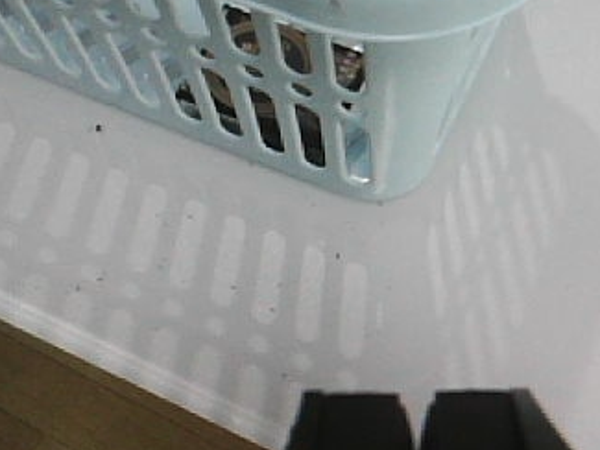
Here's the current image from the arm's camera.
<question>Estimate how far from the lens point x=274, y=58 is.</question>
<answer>Maybe 305 millimetres.</answer>
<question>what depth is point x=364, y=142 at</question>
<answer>That's 357 millimetres.</answer>
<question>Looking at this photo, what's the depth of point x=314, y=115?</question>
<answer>Estimated at 352 millimetres.</answer>
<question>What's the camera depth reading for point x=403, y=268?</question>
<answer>The camera is 391 millimetres from point x=403, y=268.</answer>
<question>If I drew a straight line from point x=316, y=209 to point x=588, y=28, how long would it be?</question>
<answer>Close to 167 millimetres.</answer>
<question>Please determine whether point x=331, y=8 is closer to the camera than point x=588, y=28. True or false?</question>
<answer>true</answer>
